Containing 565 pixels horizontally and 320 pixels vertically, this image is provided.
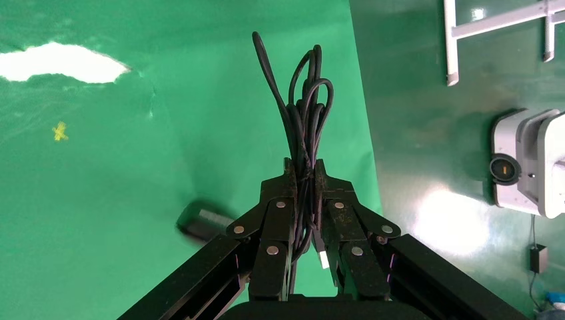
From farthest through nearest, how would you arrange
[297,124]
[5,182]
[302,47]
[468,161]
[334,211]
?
[468,161], [302,47], [5,182], [297,124], [334,211]

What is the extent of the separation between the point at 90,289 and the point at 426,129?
0.510 metres

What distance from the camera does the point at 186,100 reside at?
297 millimetres

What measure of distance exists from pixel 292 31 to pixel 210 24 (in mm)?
94

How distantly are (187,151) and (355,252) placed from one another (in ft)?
0.831

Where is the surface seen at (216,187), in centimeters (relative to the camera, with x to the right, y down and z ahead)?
(-7.5, 2.7, 32.3)

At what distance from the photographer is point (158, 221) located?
0.302m

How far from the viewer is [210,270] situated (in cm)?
8.2

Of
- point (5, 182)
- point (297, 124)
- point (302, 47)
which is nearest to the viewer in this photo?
point (297, 124)

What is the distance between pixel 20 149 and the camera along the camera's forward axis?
0.810 feet

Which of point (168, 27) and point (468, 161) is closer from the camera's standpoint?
point (168, 27)

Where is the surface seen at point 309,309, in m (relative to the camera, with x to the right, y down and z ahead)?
(0.006, 0.033, 0.065)

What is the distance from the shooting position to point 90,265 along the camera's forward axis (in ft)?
0.922

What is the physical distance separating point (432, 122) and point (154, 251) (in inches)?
18.13

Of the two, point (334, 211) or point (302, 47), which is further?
point (302, 47)

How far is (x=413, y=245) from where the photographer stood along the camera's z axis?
9.2 cm

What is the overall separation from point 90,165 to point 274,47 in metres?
0.223

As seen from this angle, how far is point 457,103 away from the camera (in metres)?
0.516

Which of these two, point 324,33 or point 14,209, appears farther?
point 324,33

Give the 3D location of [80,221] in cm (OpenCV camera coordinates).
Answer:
(-19.3, 5.4, 27.2)

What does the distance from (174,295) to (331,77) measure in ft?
1.103

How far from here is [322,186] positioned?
0.430 feet

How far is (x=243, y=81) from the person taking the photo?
1.046 ft
